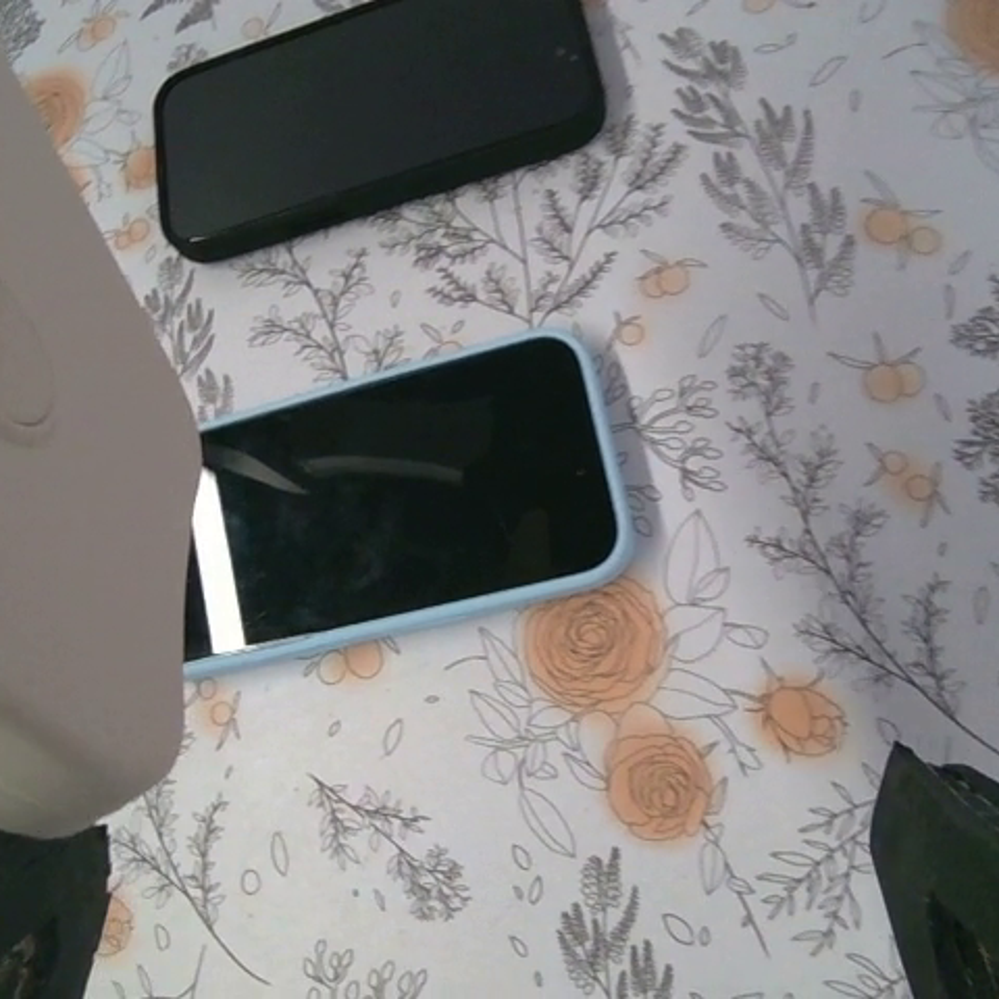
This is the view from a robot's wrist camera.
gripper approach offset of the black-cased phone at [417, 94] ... 24.4 centimeters
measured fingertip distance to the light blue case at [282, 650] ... 16.6 centimeters
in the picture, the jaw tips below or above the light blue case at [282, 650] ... below
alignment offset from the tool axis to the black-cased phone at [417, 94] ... left by 3.2 centimeters; up by 6.9 centimeters
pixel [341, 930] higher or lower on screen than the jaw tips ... lower
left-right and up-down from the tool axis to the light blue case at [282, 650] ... left by 6.4 centimeters; down by 7.2 centimeters
